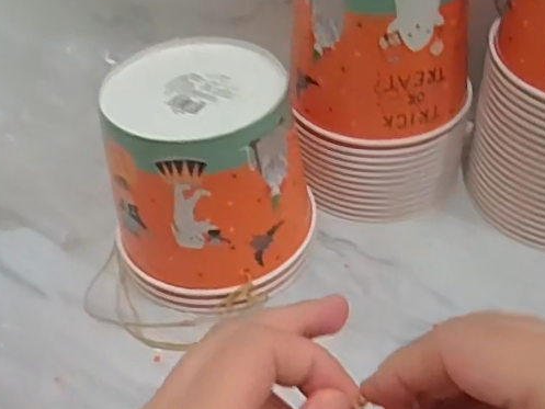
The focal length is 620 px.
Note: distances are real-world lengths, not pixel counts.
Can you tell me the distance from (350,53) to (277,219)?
134 millimetres

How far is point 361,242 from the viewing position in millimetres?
532

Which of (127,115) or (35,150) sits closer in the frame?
(127,115)

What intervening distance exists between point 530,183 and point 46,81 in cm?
40.1

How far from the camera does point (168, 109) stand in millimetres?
441

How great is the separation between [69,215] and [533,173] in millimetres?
389

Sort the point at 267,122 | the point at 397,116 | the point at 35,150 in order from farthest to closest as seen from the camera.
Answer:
the point at 35,150
the point at 397,116
the point at 267,122

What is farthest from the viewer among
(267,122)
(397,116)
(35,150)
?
(35,150)

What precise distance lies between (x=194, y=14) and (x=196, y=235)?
0.285 meters

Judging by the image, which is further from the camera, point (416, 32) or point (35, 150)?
point (35, 150)

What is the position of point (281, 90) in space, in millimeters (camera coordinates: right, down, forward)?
(6, -80, 436)

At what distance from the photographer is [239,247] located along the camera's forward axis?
45.7 centimetres

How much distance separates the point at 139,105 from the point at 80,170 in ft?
0.447

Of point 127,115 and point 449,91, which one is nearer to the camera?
point 127,115

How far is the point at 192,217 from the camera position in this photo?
0.437 meters

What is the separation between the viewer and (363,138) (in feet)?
1.623

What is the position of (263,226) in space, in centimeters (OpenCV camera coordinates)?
(-0.6, 1.6, 45.6)

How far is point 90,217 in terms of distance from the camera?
55.3 centimetres

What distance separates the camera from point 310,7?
1.503ft

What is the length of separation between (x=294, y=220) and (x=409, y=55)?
0.505ft

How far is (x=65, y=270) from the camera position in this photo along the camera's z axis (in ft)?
1.777

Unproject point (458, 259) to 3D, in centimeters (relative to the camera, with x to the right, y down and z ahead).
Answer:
(16.3, 4.8, 53.3)

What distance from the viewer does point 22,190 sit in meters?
0.553
